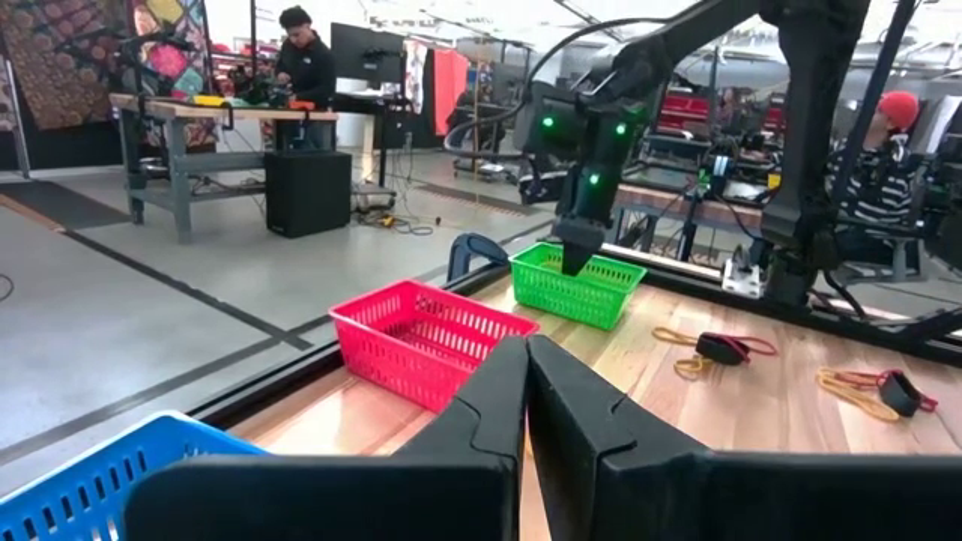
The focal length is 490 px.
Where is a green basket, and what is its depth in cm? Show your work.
Pixel: (586, 298)
Edge pixels: (513, 269), (627, 299)
Size in pixels = √((627 - 513)² + (299 - 269)²) = 118 px
Actual size ≈ 13.8 cm
Distance from the camera = focal length · actual size / size in pixels = 490 · 13.8 / 118 = 57.3 cm
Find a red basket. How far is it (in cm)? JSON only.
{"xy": [402, 322], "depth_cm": 48.2}
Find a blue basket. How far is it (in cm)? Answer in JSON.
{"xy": [68, 505], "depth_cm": 22.5}
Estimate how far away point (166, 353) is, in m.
1.940
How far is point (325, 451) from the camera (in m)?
0.333
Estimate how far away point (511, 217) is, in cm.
476.6
